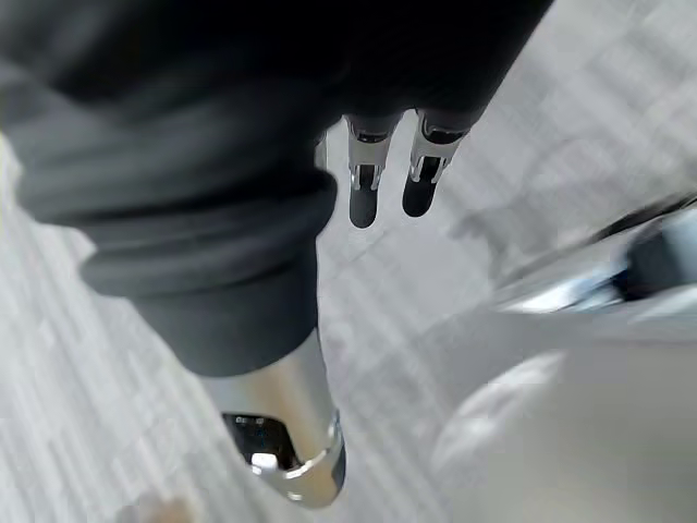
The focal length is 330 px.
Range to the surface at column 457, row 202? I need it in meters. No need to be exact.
By my estimate, the surface at column 457, row 202 is 0.51 meters from the camera.
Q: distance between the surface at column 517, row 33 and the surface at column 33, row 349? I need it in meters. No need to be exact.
The actual distance between the surface at column 517, row 33 and the surface at column 33, row 349 is close to 1.24 meters.
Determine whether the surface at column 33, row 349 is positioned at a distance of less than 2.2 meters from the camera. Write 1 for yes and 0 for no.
1
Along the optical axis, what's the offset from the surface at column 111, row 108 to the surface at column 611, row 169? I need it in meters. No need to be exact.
The depth of the surface at column 611, row 169 exceeds that of the surface at column 111, row 108 by 0.40 meters.
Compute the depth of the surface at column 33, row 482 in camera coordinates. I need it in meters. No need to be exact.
Along the camera's viewing axis, the surface at column 33, row 482 is 0.88 meters out.
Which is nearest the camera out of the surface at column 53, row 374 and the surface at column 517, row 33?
Between the surface at column 53, row 374 and the surface at column 517, row 33, the one closer to the camera is the surface at column 517, row 33.
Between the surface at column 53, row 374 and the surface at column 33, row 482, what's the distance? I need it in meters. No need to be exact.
Going straight from the surface at column 53, row 374 to the surface at column 33, row 482 covers 0.32 meters.
